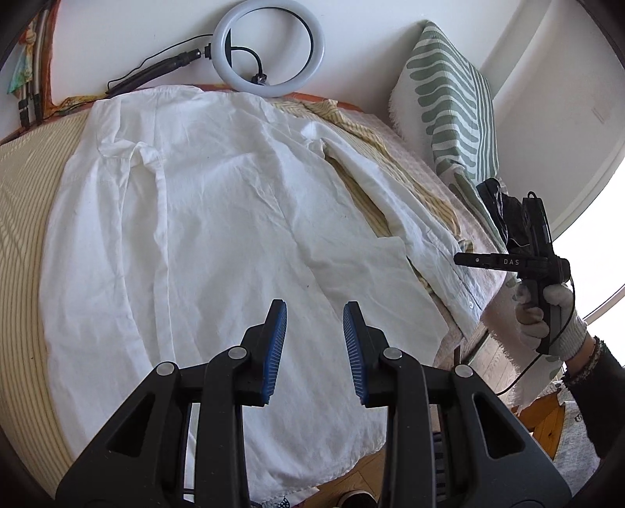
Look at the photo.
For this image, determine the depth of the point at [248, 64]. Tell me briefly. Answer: Looks like 40cm.
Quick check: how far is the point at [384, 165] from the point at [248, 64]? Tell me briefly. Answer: ~37cm
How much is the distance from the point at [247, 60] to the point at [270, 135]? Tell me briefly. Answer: They're about 28cm apart.
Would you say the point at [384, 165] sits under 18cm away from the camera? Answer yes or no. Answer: No
